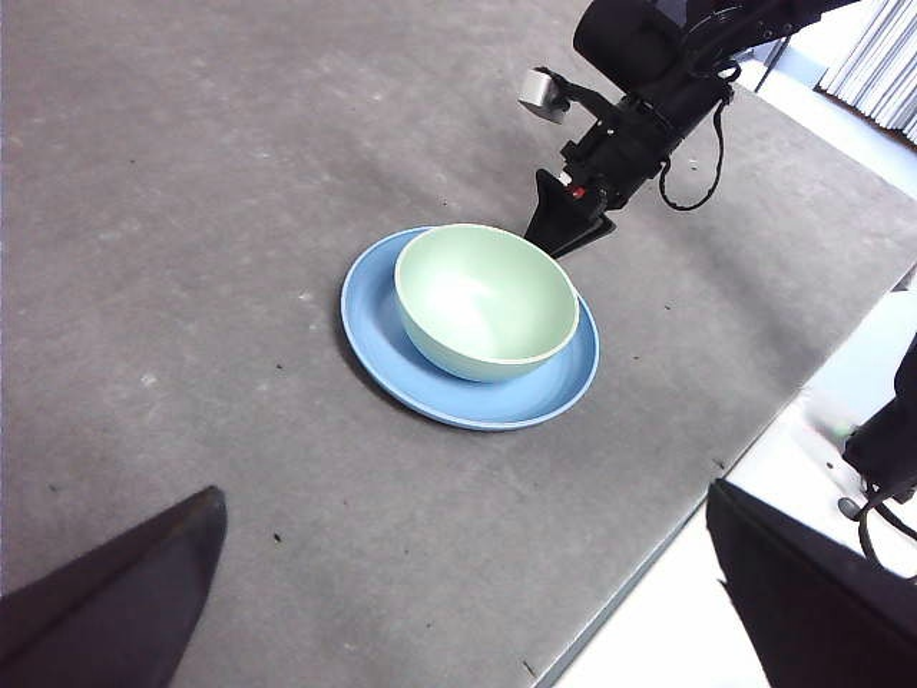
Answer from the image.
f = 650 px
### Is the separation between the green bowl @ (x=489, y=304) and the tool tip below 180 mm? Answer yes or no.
No.

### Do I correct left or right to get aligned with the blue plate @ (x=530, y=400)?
Right.

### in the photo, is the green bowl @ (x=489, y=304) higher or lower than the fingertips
Higher.

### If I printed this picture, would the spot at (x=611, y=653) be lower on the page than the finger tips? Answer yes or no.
Yes.

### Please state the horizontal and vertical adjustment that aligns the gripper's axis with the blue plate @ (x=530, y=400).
4.3 cm right / 13.1 cm down.

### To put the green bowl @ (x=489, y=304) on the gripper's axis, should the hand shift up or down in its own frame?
Down.

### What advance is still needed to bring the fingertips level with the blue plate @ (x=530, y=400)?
32.1 cm.

